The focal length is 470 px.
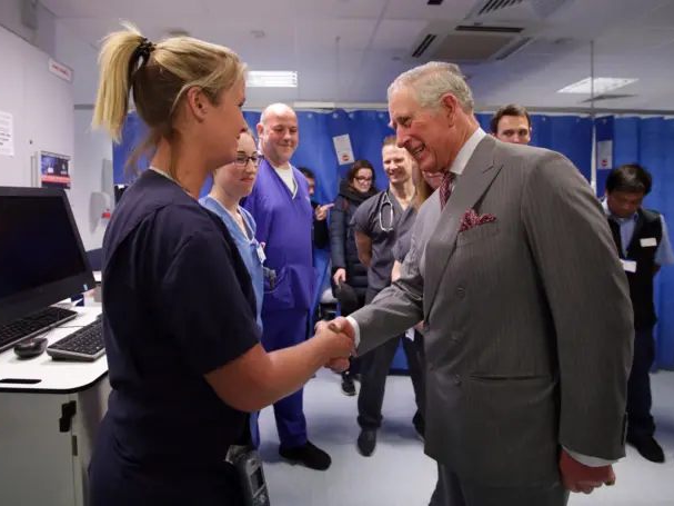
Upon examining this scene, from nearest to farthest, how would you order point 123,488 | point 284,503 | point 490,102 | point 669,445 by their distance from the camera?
1. point 123,488
2. point 284,503
3. point 669,445
4. point 490,102

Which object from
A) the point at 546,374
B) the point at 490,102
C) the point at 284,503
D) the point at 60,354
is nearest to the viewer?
the point at 546,374

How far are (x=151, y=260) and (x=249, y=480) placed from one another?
470 mm

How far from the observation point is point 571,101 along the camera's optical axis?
22.2 feet

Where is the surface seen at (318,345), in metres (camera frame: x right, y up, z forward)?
(-0.04, -0.20, 1.05)

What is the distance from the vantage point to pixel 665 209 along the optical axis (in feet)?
13.3

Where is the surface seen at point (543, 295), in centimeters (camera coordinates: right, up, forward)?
(45, -9, 104)

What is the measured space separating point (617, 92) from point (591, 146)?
3.17m

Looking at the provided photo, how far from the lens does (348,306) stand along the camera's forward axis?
126 inches

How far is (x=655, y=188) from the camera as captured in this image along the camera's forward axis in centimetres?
402

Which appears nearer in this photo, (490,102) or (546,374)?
(546,374)

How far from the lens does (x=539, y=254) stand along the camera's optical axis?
983 millimetres

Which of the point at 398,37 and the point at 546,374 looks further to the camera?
the point at 398,37

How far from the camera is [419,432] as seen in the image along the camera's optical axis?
9.28 feet

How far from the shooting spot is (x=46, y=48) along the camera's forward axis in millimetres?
3502

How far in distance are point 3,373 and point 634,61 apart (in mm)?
5828

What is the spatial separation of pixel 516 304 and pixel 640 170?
6.94ft

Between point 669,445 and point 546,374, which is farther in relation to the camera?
point 669,445

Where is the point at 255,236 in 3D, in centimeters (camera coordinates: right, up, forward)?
(-38, 8, 224)

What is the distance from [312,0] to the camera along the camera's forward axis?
10.9 feet

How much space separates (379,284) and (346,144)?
56.8 inches

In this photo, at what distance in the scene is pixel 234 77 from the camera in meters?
0.91

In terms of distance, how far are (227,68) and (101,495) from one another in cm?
82
